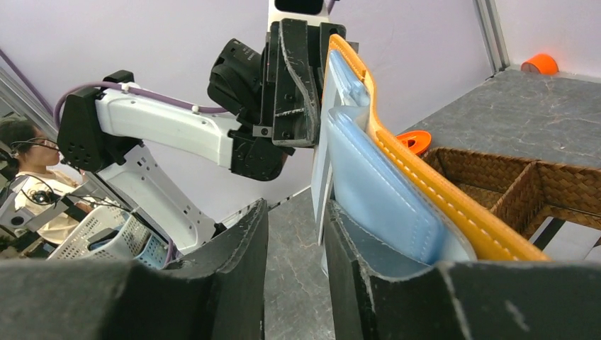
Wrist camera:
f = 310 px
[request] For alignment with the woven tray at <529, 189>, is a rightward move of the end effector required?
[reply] yes
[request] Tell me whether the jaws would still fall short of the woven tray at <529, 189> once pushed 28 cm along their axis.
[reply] no
